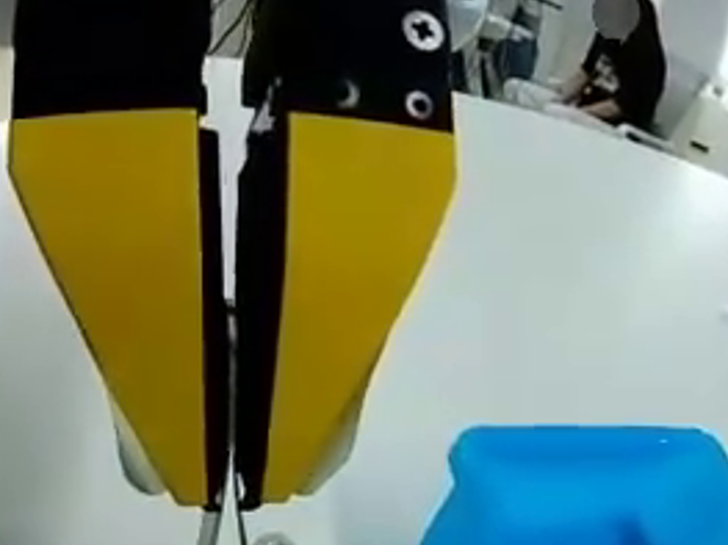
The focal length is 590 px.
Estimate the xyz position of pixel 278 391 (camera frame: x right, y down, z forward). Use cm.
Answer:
(-1.0, 1.4, 6.6)

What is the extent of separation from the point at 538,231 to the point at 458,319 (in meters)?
0.162

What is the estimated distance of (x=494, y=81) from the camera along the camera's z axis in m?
2.364

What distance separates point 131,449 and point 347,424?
0.027m

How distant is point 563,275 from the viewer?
384mm

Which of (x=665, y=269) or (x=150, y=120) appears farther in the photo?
(x=665, y=269)

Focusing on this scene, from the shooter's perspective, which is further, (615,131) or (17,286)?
(615,131)

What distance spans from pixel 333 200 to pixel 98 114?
0.027 m

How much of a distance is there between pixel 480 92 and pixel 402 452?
2.325 meters

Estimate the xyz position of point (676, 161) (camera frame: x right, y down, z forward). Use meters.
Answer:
(0.516, -0.191, 0.847)

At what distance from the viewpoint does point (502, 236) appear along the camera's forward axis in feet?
1.331

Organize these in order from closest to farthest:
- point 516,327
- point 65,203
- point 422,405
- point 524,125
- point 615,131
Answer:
1. point 65,203
2. point 422,405
3. point 516,327
4. point 524,125
5. point 615,131

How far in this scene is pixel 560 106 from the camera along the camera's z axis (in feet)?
6.508

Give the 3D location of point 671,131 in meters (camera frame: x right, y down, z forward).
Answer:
(1.218, -0.571, 2.020)

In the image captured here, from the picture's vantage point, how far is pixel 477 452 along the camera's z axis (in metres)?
0.159

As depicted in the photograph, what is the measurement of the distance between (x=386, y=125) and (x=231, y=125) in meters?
0.438

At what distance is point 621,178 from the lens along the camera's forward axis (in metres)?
0.636

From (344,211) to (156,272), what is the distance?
22mm

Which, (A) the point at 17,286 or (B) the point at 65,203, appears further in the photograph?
(A) the point at 17,286

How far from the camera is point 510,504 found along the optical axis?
0.182m

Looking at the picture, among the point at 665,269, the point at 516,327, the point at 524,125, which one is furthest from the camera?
the point at 524,125

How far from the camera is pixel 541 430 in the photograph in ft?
0.564

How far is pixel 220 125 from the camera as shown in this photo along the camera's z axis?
0.471 m
